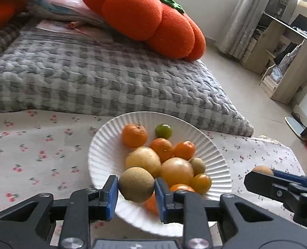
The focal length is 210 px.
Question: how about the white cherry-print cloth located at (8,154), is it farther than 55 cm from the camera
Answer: no

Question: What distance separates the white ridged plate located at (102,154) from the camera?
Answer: Estimated at 28.2 cm.

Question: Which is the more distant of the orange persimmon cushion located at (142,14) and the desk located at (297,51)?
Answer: The desk is more distant.

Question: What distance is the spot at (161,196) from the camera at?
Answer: Close to 11.4 cm.

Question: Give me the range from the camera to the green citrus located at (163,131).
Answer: It's 33.8 cm away.

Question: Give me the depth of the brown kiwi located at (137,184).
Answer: Estimated at 14.2 cm.

